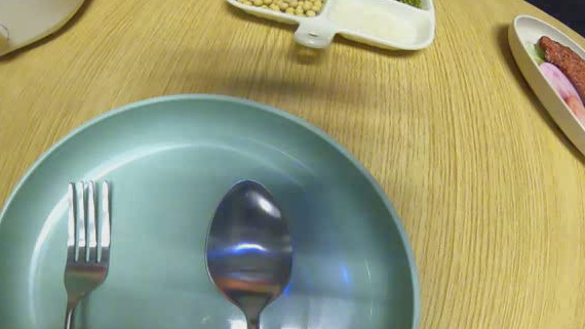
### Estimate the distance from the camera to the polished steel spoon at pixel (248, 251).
13.8 centimeters

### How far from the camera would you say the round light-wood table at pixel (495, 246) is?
17.3 centimeters

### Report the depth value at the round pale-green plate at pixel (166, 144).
16.5 centimeters

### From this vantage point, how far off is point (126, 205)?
15.4 centimeters

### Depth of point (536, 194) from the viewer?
19.0 centimeters

